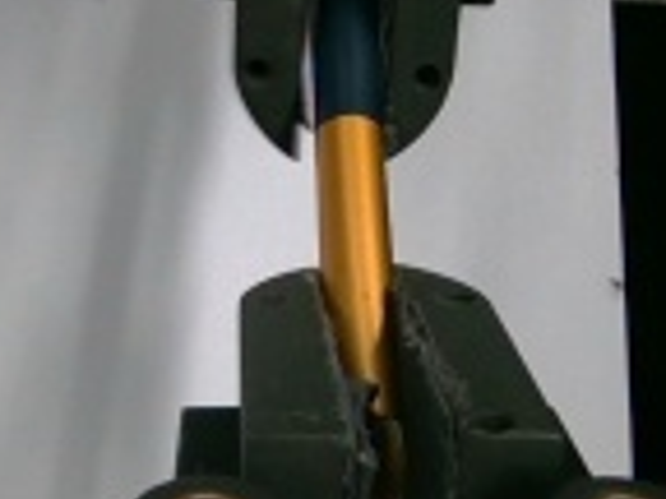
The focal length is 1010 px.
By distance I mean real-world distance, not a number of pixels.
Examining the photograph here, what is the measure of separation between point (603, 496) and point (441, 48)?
0.064m

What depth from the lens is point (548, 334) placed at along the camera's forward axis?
20.3cm

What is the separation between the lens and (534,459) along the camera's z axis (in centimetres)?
7.3

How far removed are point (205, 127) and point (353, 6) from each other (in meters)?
0.101

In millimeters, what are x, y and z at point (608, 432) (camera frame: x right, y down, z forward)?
(53, 36, 197)

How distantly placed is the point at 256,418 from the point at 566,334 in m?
0.137

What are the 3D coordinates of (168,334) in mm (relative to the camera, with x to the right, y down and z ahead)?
(-32, 17, 191)

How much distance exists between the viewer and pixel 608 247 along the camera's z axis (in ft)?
0.699

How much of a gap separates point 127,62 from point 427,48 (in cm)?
10.9

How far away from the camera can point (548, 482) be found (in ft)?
0.242

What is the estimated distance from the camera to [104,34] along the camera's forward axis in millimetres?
214

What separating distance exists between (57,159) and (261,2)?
11.2 cm

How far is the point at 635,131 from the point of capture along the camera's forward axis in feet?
1.131

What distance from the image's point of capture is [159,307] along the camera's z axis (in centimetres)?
19.3

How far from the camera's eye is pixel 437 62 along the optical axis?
118mm

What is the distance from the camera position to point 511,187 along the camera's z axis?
0.215 metres

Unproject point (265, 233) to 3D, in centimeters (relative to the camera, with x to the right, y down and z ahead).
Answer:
(-1.4, -0.3, 20.3)

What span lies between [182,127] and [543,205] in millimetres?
77
